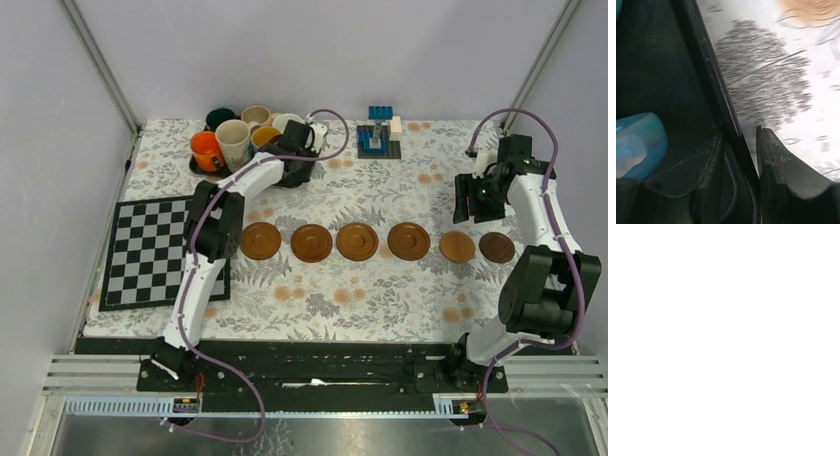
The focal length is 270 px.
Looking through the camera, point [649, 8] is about 149 millimeters away.
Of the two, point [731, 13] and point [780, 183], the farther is point [731, 13].
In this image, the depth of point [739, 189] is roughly 159 millimeters.
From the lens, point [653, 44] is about 154 millimeters away.
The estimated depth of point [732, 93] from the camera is 151 millimeters.
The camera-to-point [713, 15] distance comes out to 144 millimeters.
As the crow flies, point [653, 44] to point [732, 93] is 53 millimeters.
